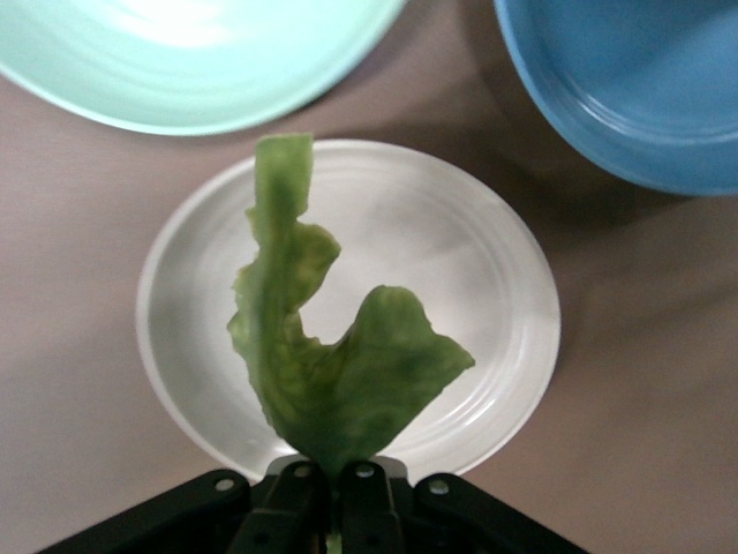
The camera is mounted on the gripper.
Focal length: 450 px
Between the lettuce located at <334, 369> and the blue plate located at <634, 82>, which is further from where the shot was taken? The blue plate
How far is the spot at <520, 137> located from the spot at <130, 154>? 171 millimetres
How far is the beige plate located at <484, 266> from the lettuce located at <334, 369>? 113 millimetres
